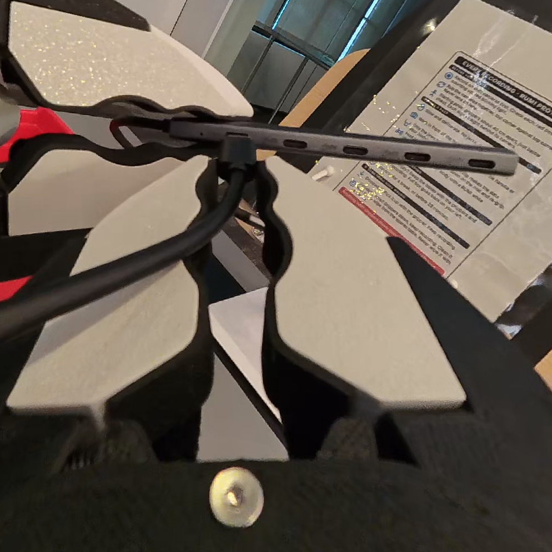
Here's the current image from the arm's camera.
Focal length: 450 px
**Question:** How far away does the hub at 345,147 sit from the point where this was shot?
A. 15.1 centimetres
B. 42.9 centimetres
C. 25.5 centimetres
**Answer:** A

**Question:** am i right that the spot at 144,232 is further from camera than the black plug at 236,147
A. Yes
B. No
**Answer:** B

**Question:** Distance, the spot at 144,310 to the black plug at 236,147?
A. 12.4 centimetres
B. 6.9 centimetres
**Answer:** B

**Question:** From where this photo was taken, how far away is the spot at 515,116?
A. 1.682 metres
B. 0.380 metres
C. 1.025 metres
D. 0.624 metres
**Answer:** B

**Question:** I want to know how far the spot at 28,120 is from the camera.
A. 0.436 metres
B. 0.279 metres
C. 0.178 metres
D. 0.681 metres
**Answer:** A

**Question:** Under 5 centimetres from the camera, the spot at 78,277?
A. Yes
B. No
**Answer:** B

